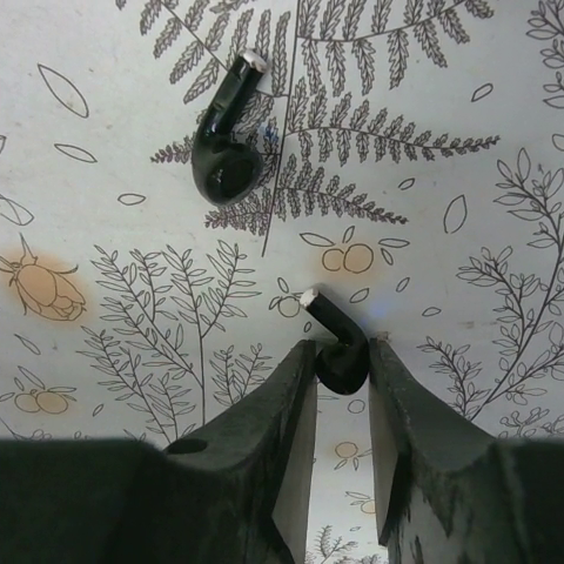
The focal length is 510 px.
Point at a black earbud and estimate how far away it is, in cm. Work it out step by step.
Position in the image: (227, 165)
Opposite edges: (225, 205), (231, 64)
Span in pixels = √((231 - 225)² + (205 - 64)²) = 141 px
True span ≈ 2.8 cm
Distance = focal length · true span / span in pixels = 510 · 2.8 / 141 = 10.1 cm
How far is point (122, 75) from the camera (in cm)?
10.5
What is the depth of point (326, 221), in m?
0.126
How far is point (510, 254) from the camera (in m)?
0.134
